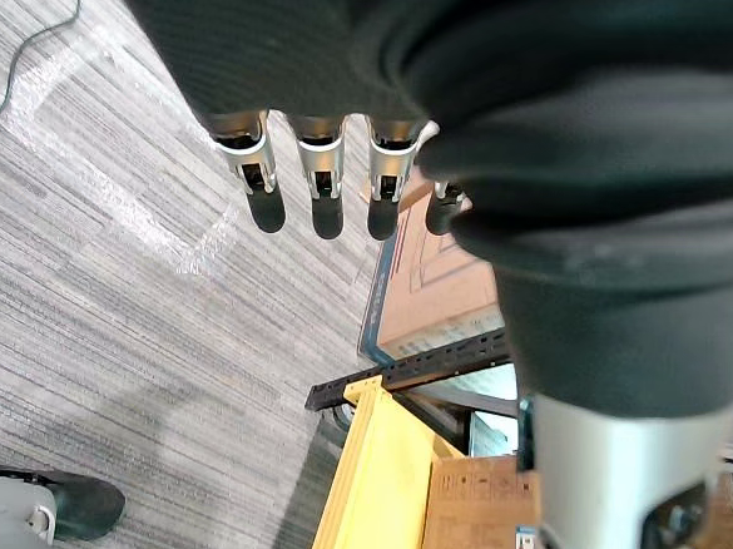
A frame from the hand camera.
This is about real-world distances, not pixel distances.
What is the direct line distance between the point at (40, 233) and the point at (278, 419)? Around 46.3 cm.
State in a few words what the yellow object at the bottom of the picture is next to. A cardboard box
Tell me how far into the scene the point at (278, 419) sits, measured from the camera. Around 65.8 cm.
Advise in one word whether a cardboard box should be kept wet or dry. Dry
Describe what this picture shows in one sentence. A robotic hand with black and silver fingers hangs over a grey striped floor, with cardboard boxes, a yellow object and a black metal frame nearby.
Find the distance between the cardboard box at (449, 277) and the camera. Around 78.6 cm.
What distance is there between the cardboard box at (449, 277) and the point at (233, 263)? Around 43.8 cm.
